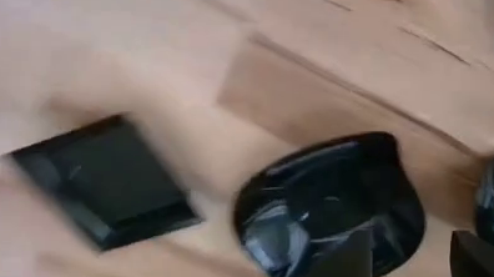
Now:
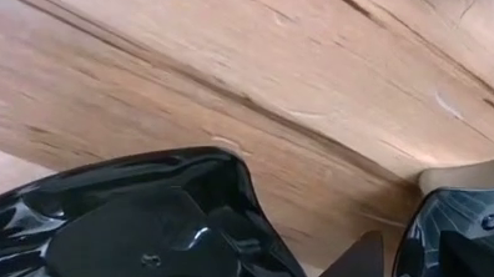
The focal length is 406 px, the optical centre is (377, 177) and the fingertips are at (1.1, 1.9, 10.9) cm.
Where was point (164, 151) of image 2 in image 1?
[356, 134]
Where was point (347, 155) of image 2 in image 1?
[447, 139]
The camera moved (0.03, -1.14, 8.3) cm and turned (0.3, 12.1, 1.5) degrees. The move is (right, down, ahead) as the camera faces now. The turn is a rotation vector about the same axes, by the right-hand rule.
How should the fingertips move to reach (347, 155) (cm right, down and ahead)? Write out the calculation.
Match in image 1: (447, 139)
Lens distortion: small
Corrected for the turn = (447, 139) rotated by (-0.3, -12.1, -1.5) degrees = (360, 141)
Disparity in y = 141 − 155 = -14 px
Pixels from centre = 141 − 177 = -36 px
Depth = (focal length × move down − pixels from centre × move ahead) / disparity = (406 × (-1.14) − (-36) × 8.3) / (-14) = (-462.84 − (-298.8)) / (-14) = -164.04 / (-14) = 11.7 cm
Right of the camera = (x − centre x) × depth / focal length = (347 − 377) × 11.7 / 406 = -0.9 cm
Down from the camera = (y − centre y) × depth / focal length = (155 − 177) × 11.7 / 406 = -0.6 cm
Offset = (right, down, depth) − fingertips = (-0.9, -0.6, 11.7) − (1.1, 1.9, 10.9) = (-2.0, -2.5, 0.8) cm
Would closing now pinch that exact spot? no
